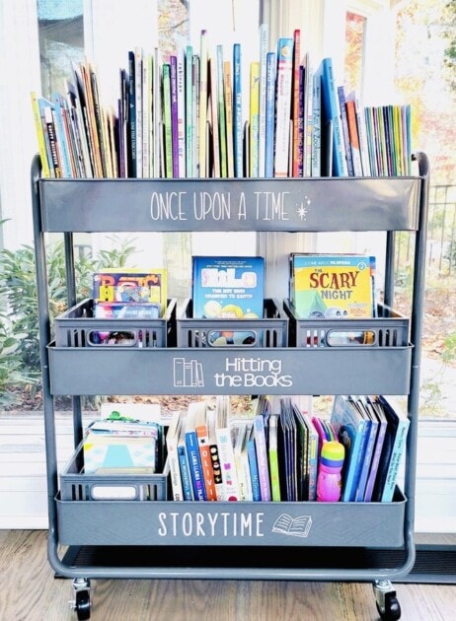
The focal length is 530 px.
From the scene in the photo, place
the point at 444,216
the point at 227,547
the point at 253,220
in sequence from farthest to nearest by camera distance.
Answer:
the point at 444,216 → the point at 227,547 → the point at 253,220

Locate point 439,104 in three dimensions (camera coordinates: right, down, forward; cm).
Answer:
(65, -63, 164)

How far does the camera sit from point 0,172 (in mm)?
1678

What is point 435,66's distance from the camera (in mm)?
1625

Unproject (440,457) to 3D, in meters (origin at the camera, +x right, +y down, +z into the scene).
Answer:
(0.70, 0.49, 1.75)

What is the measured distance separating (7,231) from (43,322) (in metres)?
0.63

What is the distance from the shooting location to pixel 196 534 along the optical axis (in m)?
1.28

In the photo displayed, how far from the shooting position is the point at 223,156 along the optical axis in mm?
1187

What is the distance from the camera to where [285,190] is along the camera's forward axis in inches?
45.0

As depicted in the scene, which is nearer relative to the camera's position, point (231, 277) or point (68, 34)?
point (231, 277)

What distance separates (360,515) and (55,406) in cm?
107

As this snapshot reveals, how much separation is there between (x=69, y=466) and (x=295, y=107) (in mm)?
1014

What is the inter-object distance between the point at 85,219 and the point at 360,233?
0.93 metres

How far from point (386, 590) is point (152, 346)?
854mm

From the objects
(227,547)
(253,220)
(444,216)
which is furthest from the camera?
(444,216)

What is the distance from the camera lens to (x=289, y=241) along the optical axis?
162 cm

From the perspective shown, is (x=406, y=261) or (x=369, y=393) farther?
(x=406, y=261)

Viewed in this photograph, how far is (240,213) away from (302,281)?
250mm

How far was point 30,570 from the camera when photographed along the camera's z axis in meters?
1.54

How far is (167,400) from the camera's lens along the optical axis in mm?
1816

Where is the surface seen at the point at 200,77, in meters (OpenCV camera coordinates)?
(-0.06, -0.50, 1.14)

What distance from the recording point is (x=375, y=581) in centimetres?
137

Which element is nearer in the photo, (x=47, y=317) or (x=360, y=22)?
(x=47, y=317)
